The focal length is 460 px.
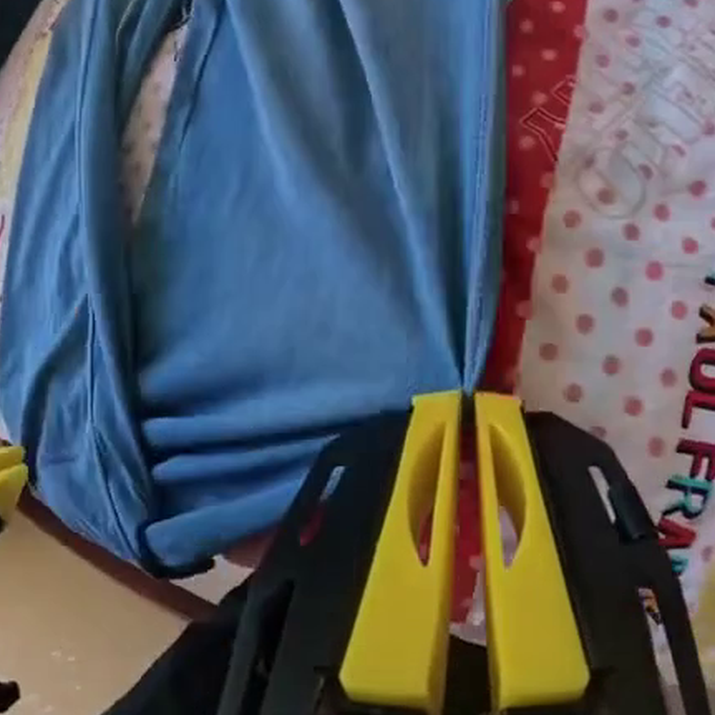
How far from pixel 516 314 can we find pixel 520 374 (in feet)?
0.091

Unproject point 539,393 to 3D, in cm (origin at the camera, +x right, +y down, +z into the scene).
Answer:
(8.2, 1.6, 19.8)

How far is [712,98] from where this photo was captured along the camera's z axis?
166mm

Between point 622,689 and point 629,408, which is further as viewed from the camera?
point 629,408

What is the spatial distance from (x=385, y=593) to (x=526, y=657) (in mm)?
24

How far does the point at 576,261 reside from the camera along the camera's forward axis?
0.640 feet

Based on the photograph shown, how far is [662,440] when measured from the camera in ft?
0.580

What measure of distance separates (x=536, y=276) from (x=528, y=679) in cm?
18.2

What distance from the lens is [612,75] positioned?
0.616 feet

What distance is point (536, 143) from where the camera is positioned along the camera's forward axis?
203 mm

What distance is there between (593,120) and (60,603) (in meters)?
1.653

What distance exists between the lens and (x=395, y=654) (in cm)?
5.9

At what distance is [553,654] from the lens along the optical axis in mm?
54

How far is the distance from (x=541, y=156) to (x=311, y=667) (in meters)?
0.223

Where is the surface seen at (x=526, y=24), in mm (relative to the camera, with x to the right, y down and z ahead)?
(79, -182, 205)

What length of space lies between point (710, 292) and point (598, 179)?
2.97 inches

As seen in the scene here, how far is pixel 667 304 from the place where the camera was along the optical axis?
17.8 centimetres

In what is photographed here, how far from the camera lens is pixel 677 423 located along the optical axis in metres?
0.175

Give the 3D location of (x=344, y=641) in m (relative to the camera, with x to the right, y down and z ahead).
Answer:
(-0.004, 0.042, 0.062)
